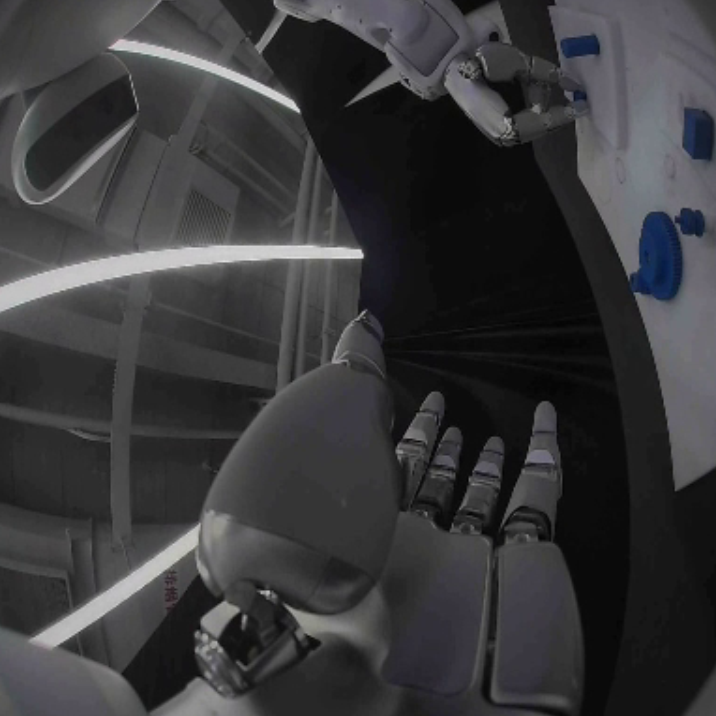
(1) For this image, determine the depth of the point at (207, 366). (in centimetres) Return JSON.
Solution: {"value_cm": 183.8}
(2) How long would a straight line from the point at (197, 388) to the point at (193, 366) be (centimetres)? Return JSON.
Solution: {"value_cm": 33.0}
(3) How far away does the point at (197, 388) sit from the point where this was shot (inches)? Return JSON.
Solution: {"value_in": 79.1}
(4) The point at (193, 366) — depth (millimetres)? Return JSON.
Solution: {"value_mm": 1762}
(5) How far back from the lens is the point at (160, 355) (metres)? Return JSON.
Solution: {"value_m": 1.576}
